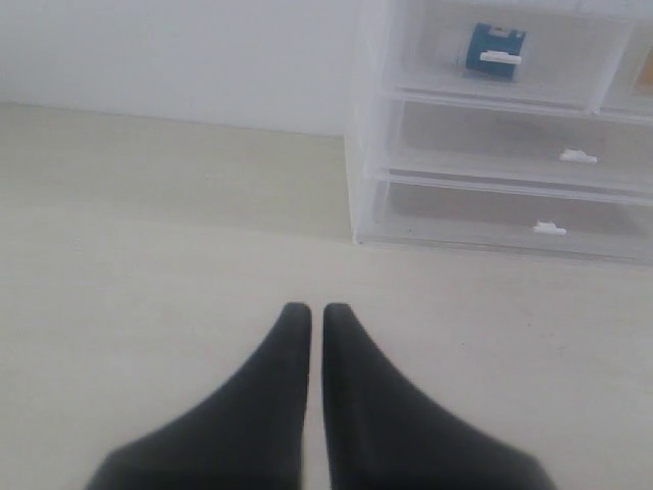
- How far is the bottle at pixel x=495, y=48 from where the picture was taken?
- 397 mm
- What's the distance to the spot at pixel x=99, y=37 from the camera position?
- 616 mm
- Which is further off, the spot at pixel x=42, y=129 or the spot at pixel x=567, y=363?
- the spot at pixel x=42, y=129
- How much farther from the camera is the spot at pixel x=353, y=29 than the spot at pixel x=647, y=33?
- 233 mm
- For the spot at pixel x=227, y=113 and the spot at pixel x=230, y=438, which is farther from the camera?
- the spot at pixel x=227, y=113
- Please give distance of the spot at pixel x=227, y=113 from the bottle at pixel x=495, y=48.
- 380 mm
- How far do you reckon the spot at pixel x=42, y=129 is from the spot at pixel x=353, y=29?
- 395 mm
